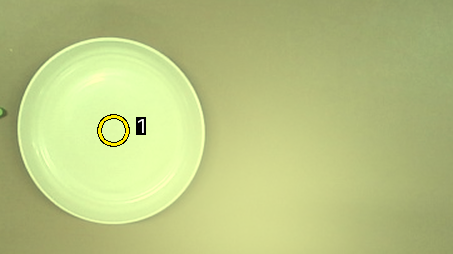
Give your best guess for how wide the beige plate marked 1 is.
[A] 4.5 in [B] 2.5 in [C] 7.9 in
[C] 7.9 in
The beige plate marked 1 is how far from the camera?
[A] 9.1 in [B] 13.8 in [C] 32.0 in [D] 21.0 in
[D] 21.0 in
